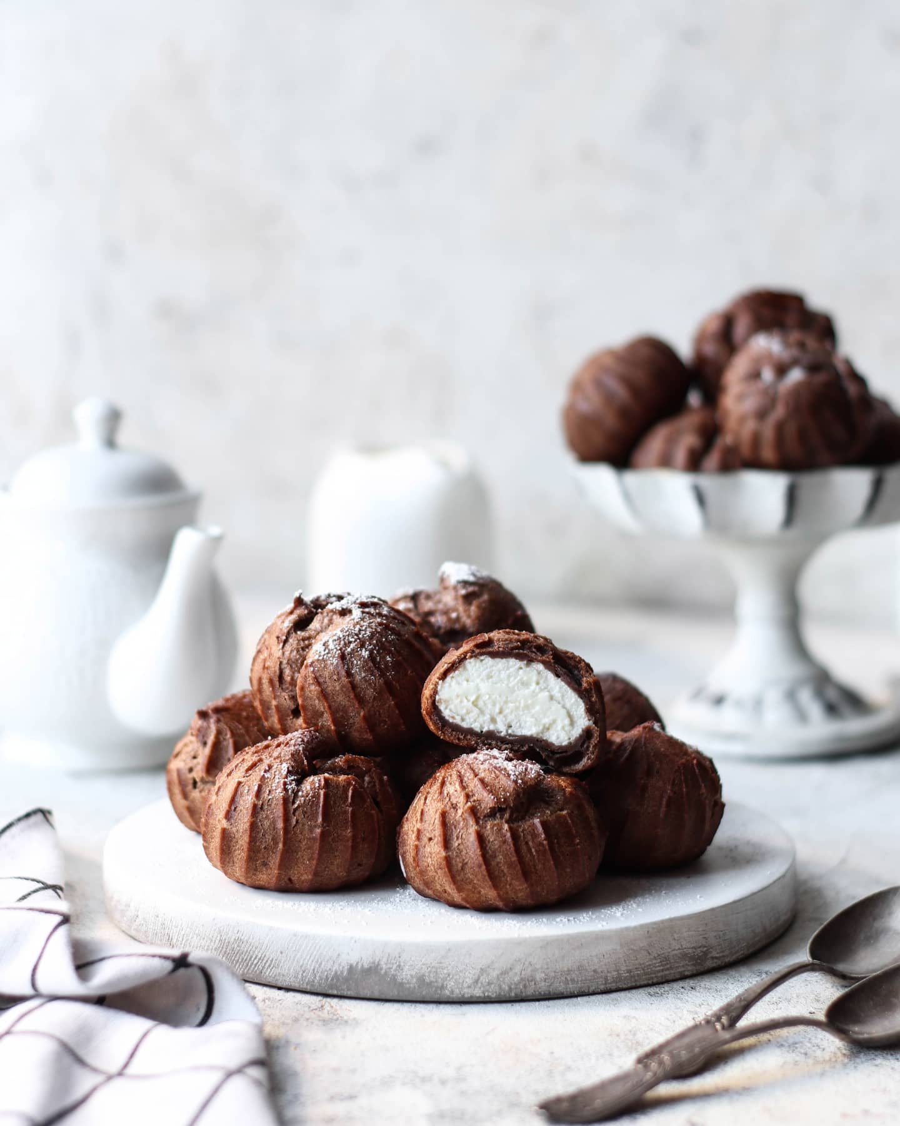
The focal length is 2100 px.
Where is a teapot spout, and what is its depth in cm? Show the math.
Location: (177, 644)
Edge pixels: (145, 734), (215, 529)
Apparent span = sqrt((215 - 145)^2 + (734 - 529)^2) = 217 px
Physical span: about 9.7 cm
Depth = focal length * physical span / apparent span = 2100 * 9.7 / 217 = 93.9 cm
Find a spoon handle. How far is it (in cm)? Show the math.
Location: (722, 1017)
Edge pixels: (637, 1062), (810, 961)
Apparent span = sqrt((810 - 637)^2 + (1062 - 961)^2) = 200 px
Physical span: about 6.4 cm
Depth = focal length * physical span / apparent span = 2100 * 6.4 / 200 = 67.2 cm
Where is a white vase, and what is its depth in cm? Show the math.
Location: (394, 518)
Edge pixels: (309, 547), (484, 489)
Apparent span = sqrt((484 - 309)^2 + (547 - 489)^2) = 184 px
Physical span: about 10.7 cm
Depth = focal length * physical span / apparent span = 2100 * 10.7 / 184 = 122.1 cm
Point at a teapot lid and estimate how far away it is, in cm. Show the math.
Location: (95, 468)
Edge pixels: (14, 475), (169, 466)
Apparent span = sqrt((169 - 14)^2 + (475 - 466)^2) = 155 px
Physical span: about 7.2 cm
Depth = focal length * physical span / apparent span = 2100 * 7.2 / 155 = 97.5 cm
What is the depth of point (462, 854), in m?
0.716
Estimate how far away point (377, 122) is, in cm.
143.8
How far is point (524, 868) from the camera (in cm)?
71.3
